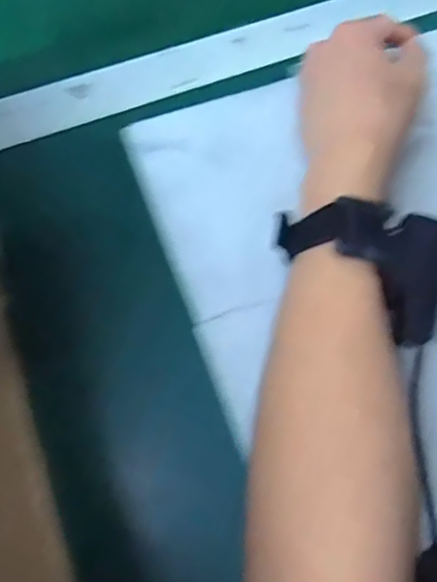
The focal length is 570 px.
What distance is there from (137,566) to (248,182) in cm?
21.5

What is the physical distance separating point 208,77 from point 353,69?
0.123m

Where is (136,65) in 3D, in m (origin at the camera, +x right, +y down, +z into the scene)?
(-0.061, -0.168, 0.402)

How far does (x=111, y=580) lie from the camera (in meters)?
0.304

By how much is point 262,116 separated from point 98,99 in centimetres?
11.8

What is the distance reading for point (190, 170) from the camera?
351mm

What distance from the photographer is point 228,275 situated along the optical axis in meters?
0.338

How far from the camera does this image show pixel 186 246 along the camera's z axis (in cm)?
34.3

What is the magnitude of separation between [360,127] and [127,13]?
32.6 centimetres

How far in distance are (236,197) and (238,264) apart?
0.043 m

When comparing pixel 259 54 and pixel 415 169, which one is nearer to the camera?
pixel 415 169

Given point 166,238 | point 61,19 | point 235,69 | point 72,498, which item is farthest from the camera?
point 61,19

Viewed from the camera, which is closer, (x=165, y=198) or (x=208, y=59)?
(x=165, y=198)

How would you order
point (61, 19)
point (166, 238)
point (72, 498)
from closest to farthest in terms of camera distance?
point (72, 498), point (166, 238), point (61, 19)

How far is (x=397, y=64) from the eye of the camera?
330 mm

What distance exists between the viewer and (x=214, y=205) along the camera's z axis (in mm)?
346

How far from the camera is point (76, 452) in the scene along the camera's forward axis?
32.2 cm

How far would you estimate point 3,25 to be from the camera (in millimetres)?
516

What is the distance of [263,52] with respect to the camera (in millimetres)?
408

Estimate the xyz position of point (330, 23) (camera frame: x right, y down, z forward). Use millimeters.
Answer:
(87, -209, 417)

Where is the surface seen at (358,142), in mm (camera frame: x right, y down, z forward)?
(80, -86, 315)

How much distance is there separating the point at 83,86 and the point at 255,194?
15.3cm
